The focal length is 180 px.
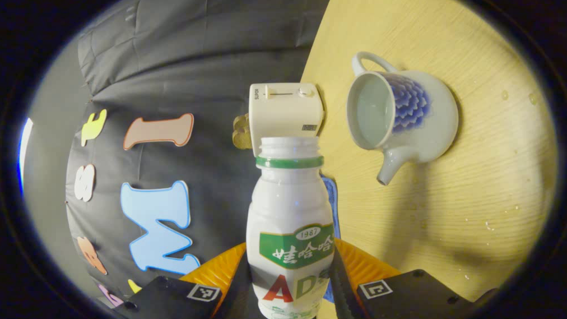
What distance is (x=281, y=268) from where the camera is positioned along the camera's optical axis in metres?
0.082

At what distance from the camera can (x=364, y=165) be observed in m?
0.252

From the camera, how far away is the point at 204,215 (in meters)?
0.449

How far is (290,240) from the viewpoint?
0.082 metres

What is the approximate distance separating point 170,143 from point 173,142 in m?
0.010

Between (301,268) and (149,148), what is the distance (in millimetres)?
647

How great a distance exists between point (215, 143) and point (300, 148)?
19.48 inches

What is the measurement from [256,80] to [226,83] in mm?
124

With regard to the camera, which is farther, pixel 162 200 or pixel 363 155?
pixel 162 200

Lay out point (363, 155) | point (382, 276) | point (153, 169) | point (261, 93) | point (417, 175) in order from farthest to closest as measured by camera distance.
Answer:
1. point (153, 169)
2. point (261, 93)
3. point (363, 155)
4. point (417, 175)
5. point (382, 276)

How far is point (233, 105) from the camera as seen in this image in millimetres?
578

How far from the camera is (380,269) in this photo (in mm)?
77

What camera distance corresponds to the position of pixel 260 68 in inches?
24.66

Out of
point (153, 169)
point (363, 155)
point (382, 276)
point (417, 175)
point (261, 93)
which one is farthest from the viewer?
point (153, 169)

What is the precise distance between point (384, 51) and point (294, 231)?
25.9 cm

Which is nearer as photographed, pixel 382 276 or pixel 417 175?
pixel 382 276

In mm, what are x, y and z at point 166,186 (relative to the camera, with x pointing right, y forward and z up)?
(-364, 463, -92)

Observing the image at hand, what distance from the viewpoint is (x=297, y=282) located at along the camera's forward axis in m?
0.083

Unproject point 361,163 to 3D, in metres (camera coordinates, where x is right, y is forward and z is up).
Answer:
(0.121, 0.259, -0.007)

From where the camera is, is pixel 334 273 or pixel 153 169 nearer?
pixel 334 273

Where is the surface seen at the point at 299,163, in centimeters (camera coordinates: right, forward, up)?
(0.8, 8.8, -0.3)

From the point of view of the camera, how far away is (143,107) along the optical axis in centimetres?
58.1
